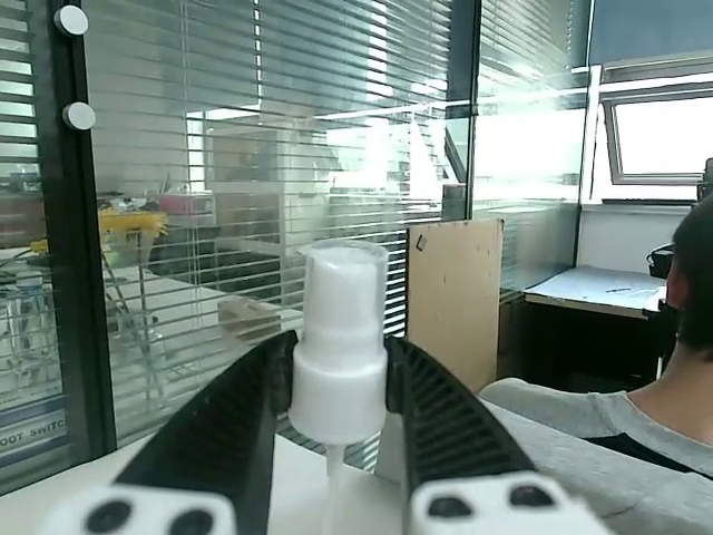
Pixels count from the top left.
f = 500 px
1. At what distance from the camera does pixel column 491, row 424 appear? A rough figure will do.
0.10m
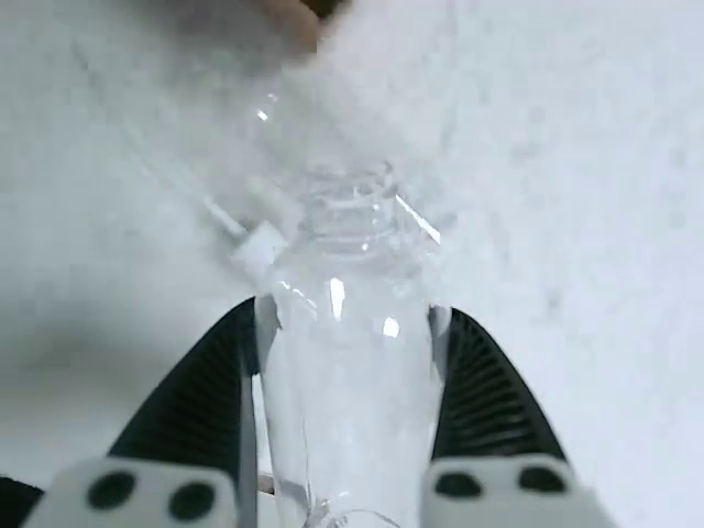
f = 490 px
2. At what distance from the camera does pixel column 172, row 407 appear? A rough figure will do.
0.09m
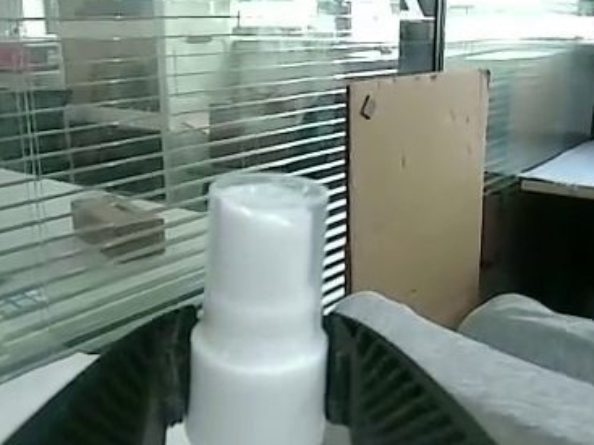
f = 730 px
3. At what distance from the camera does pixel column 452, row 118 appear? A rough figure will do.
1.20m
